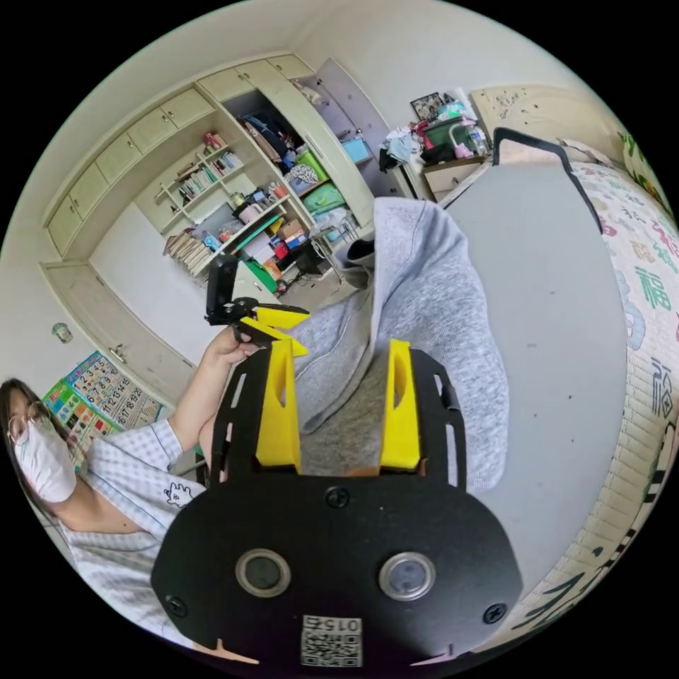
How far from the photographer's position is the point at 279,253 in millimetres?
2405

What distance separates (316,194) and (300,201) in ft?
0.976

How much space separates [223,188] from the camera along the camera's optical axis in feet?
6.017

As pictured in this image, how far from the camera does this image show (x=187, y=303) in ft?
7.459

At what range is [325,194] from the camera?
2.060 metres

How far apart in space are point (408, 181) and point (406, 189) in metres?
0.116

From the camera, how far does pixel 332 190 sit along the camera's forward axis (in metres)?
2.046

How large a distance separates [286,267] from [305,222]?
26.57 inches

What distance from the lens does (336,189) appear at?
2.052 m

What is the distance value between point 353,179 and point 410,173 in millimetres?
839

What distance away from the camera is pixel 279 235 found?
2.274m

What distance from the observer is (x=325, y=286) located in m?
2.121

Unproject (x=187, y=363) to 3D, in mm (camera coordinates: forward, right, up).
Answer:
(2503, -2357, -310)

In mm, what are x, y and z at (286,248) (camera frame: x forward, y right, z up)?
(2417, -725, 1269)

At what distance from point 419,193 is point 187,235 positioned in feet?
8.209

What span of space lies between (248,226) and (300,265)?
890 mm

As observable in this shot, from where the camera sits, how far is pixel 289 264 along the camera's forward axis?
2522 mm

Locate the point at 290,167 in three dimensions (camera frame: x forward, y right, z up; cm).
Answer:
(179.7, -60.7, 213.9)
